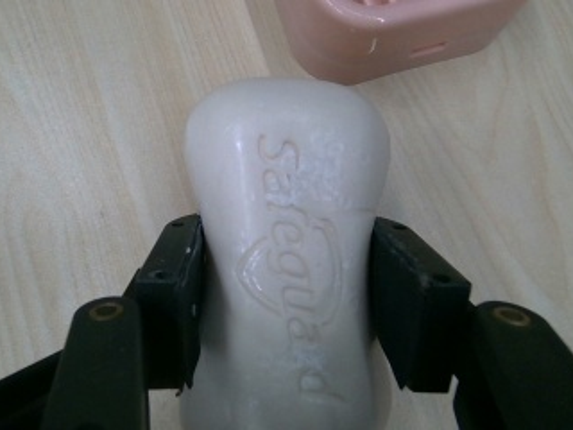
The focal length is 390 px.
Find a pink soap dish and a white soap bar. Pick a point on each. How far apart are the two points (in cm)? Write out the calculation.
Pink soap dish: pixel (357, 40), depth: about 12.3 cm
White soap bar: pixel (289, 151), depth: about 7.8 cm
Offset in the image plane: about 5.0 cm
Depth offset = 12.3 - 7.8 = 4.5 cm
Distance = sqrt(offset in the image plane^2 + depth offset^2) = sqrt(5.0^2 + 4.5^2) = 6.7 cm
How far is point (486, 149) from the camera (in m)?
0.145
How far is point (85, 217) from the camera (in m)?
0.137
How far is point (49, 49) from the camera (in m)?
0.146
